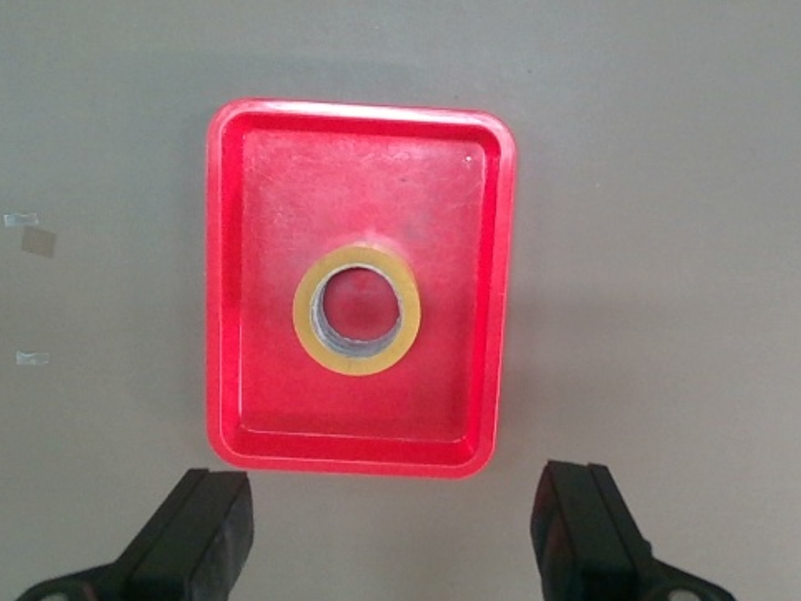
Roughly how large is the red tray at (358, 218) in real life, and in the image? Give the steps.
Actual size ≈ 32.8 cm
Edges: (345, 470), (363, 108)
Apparent size = √((363 - 345)² + (470 - 108)²) = 362 px
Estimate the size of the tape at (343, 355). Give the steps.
Actual size ≈ 11.3 cm
Edges: (357, 245), (357, 375)
Apparent size = 375 - 245 = 130 px
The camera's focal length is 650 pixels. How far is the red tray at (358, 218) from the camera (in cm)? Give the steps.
Depth = focal length · actual size / apparent size = 650 · 32.8 / 362 = 58.9 cm
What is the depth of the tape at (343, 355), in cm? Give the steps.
Depth = focal length · actual size / apparent size = 650 · 11.3 / 130 = 56.5 cm
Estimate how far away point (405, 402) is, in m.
0.616
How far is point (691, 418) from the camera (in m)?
0.622
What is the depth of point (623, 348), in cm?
61.0
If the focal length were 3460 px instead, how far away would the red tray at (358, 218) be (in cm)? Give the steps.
Depth = focal length · actual size / apparent size = 3460 · 32.8 / 362 = 313.5 cm
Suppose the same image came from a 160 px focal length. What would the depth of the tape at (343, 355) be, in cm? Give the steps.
Depth = focal length · actual size / apparent size = 160 · 11.3 / 130 = 13.9 cm
